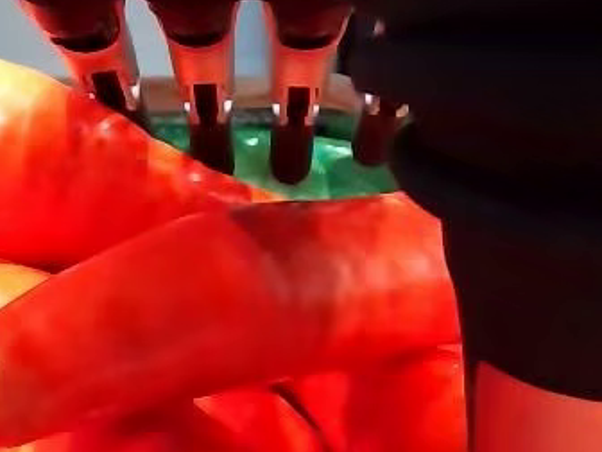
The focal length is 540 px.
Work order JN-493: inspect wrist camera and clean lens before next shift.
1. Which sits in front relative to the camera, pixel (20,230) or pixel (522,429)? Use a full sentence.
Of pixel (20,230) and pixel (522,429), the lower depth value goes to pixel (522,429).
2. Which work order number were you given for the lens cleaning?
The work order number is JN-493.
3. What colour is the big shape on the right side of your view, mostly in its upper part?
Black
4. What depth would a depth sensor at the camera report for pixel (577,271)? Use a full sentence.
From where the picture was taken, pixel (577,271) is about 5.6 centimeters away.
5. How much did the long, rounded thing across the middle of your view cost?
Can't tell from the photo
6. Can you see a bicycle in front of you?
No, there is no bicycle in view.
